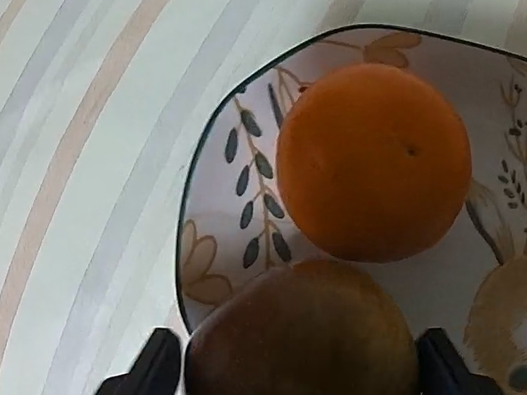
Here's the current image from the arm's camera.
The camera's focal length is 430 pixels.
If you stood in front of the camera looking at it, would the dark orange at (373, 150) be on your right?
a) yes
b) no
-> b) no
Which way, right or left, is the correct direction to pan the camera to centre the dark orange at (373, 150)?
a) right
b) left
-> a) right
